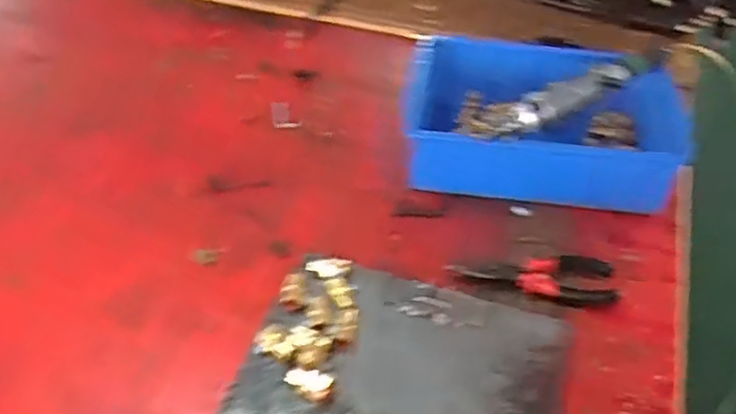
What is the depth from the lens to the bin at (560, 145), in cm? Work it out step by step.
Edges: (403, 109), (692, 139)
True span across the line of sight: about 32.7 cm
Span in pixels = sqrt((692 - 403)^2 + (139 - 109)^2) = 291 px
Focal length: about 670 px
Distance from the camera = focal length * true span / span in pixels = 670 * 32.7 / 291 = 75.3 cm
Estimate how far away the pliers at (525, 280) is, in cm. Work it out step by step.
Edges: (449, 271), (614, 271)
True span across the line of sight: about 15.8 cm
Span in pixels = 614 - 449 = 165 px
Distance from the camera = focal length * true span / span in pixels = 670 * 15.8 / 165 = 64.2 cm
